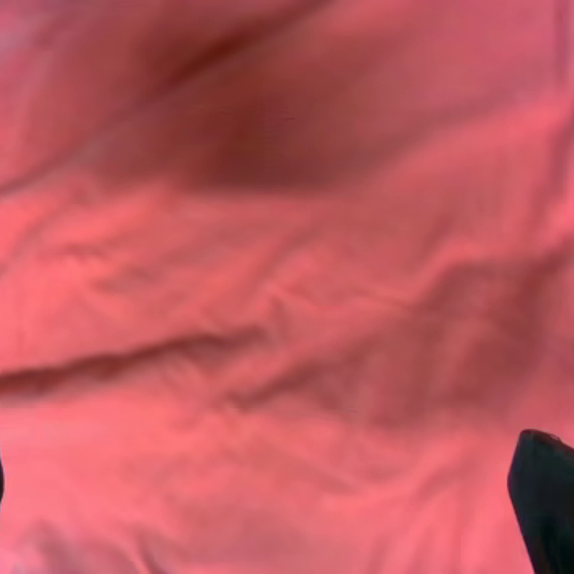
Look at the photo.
### The red cloth @ (230,254): still ahead of the fingertips after they advance 9.3 inches in the direction they face? Yes or no?
No.

### Need the left-right offset of the red cloth @ (230,254) wrt the fingertips. Tell me briefly.
Laterally, the red cloth @ (230,254) lies away from the gripper tips by 0.5 inches left.

